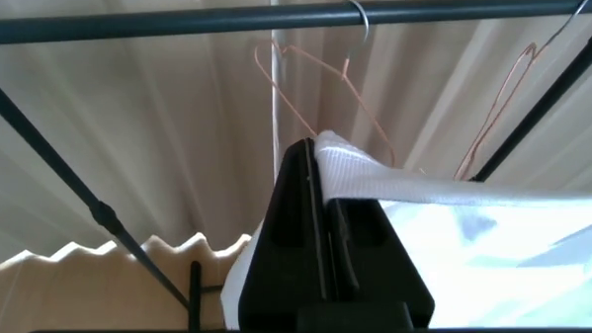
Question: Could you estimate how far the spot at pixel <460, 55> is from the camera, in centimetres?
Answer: 68.8 cm

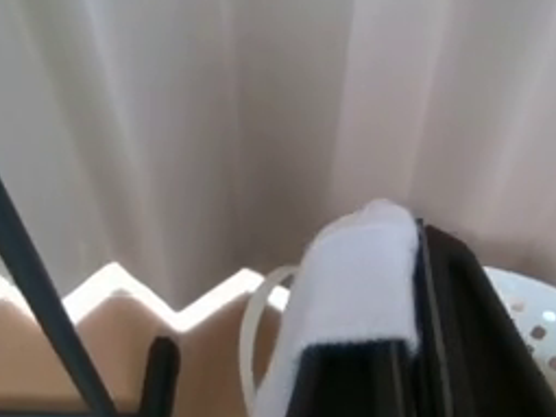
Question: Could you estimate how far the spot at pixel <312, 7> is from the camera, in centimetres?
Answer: 63.9 cm

